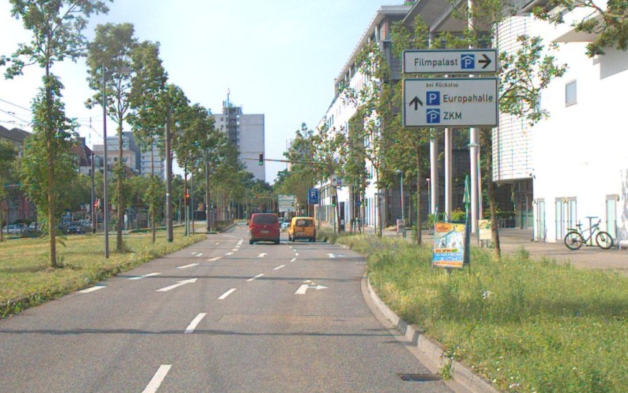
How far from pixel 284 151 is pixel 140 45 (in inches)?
1581

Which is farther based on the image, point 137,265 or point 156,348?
point 137,265

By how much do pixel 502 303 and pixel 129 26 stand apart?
2751 cm

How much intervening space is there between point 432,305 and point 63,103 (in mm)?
15175

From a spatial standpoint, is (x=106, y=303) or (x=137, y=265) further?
(x=137, y=265)

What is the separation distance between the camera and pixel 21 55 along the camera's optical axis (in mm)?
25584

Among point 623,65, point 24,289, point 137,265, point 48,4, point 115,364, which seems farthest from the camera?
point 623,65

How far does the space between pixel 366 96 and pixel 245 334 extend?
25.2 meters

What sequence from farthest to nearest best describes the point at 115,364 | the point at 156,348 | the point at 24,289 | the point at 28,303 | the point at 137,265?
the point at 137,265, the point at 24,289, the point at 28,303, the point at 156,348, the point at 115,364

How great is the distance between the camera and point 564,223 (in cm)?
4940

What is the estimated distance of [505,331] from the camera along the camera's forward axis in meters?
11.4

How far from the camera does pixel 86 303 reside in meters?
18.0

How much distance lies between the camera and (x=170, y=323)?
1467cm

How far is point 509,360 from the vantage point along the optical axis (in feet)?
30.1

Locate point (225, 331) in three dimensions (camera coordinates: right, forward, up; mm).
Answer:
(-1228, 13804, -1771)

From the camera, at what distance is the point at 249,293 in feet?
68.5

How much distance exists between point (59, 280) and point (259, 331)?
348 inches

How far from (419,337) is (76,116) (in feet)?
54.2

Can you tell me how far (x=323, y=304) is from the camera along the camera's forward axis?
18.3m

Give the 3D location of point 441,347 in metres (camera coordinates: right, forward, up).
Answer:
(1.44, 11.38, -1.63)

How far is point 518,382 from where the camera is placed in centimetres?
818

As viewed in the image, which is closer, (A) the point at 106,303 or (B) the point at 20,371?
(B) the point at 20,371

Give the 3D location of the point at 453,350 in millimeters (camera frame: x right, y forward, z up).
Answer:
(1444, 10438, -1527)
